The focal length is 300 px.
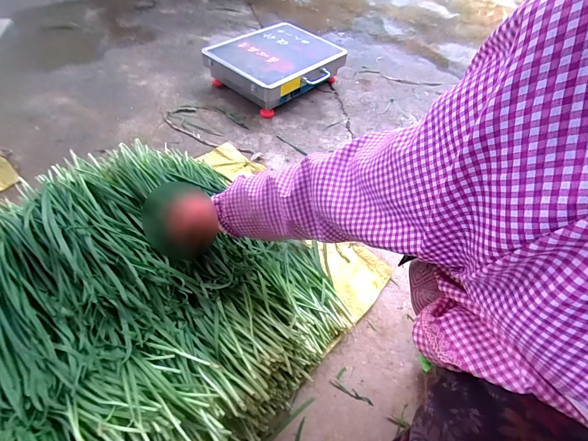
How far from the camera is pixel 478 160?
16.4 cm

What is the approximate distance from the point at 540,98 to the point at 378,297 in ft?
1.80

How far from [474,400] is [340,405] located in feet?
1.16

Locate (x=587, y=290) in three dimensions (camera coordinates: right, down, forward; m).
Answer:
(0.139, 0.033, 0.144)

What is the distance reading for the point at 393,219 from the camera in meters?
0.28

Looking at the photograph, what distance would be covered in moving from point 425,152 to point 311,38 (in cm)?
106.9

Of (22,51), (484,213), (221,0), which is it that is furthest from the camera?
(221,0)

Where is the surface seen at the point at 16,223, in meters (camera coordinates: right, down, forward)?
(-0.462, 0.004, 0.508)

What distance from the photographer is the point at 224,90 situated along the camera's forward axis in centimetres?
101.5

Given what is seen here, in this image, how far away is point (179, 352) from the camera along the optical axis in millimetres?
412

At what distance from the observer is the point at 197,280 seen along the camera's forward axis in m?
0.51

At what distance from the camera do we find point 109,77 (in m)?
1.01

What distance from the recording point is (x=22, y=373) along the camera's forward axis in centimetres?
39.5

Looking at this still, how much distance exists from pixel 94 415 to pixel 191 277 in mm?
217

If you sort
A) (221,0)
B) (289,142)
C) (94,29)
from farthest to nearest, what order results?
(221,0), (94,29), (289,142)

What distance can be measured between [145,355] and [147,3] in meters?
1.49

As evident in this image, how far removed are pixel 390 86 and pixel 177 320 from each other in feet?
3.73

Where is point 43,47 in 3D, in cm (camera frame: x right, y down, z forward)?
(-90.2, -62.5, 110.0)

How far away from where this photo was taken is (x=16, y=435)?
0.36 meters

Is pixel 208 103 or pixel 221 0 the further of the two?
pixel 221 0

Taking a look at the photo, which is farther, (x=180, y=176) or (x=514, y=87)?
(x=180, y=176)

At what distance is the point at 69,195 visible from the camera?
0.53 metres

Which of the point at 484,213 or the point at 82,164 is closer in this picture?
the point at 484,213
